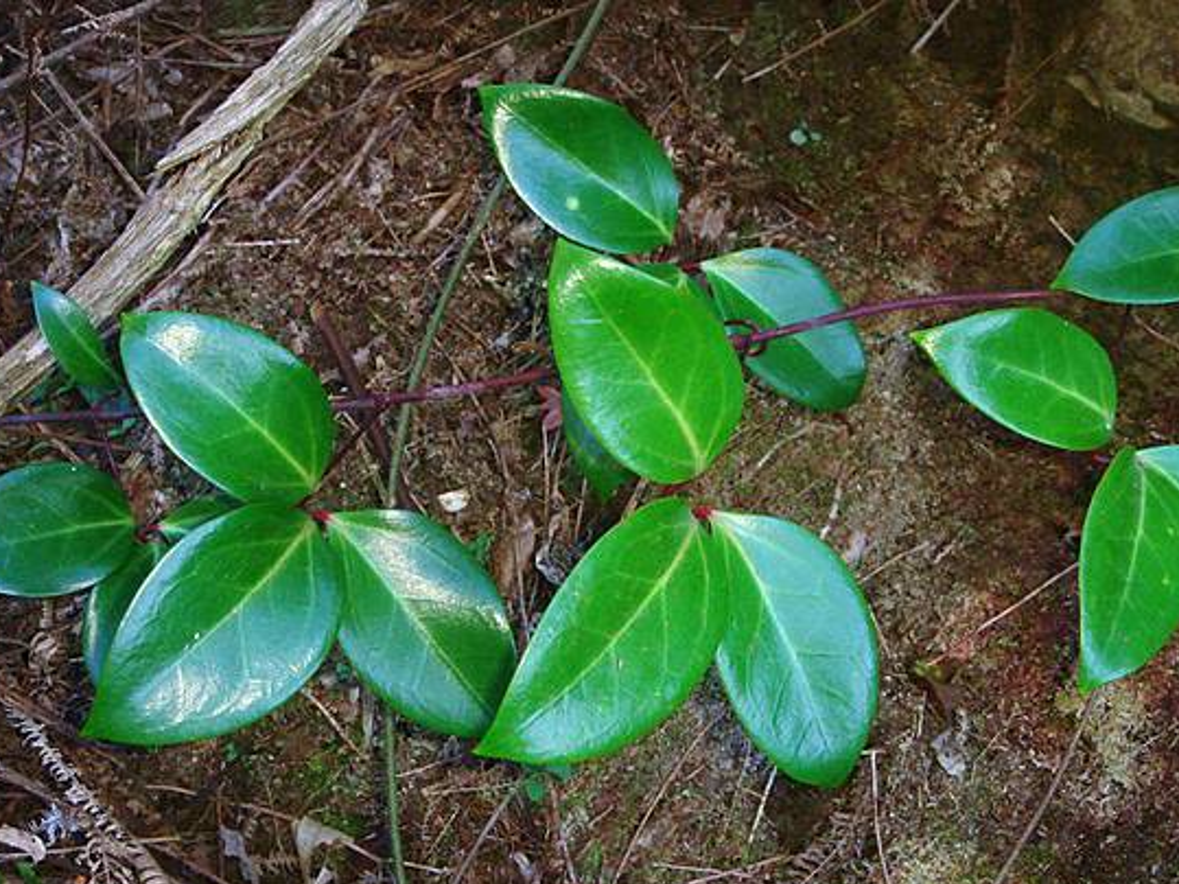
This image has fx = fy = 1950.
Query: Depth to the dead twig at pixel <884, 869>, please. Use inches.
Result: ~21.0in
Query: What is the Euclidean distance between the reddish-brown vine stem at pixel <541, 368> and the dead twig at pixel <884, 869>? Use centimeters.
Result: ~16.6cm
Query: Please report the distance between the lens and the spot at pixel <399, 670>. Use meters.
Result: ~0.497m
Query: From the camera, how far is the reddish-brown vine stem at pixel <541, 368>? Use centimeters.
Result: ~53.3cm
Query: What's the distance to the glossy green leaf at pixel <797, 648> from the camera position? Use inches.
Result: ~19.0in
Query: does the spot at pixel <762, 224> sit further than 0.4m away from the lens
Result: Yes
